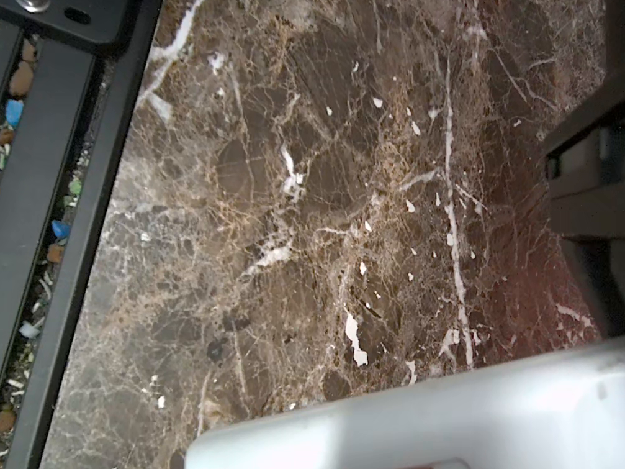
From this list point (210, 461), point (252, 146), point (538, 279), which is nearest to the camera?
point (210, 461)

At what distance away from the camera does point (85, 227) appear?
23.8 centimetres

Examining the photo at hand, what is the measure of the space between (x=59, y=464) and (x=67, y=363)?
1.68 inches

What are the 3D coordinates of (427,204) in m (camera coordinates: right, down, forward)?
(0.081, -0.019, 0.287)

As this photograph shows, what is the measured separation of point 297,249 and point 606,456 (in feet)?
0.659

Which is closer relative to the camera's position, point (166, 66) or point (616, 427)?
point (616, 427)

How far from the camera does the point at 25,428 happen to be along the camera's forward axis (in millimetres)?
209

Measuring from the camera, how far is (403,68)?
12.22 inches

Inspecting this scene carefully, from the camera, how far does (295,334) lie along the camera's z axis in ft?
0.802

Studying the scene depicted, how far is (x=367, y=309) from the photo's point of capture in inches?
10.15

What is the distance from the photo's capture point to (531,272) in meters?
0.295

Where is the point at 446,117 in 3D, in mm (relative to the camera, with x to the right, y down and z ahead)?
(100, -80, 309)

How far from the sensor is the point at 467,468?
0.082 metres

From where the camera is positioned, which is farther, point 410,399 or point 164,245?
point 164,245

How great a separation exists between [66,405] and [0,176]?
10.5cm

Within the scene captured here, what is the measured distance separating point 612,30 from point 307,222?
195 millimetres

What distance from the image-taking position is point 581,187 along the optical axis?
83 millimetres
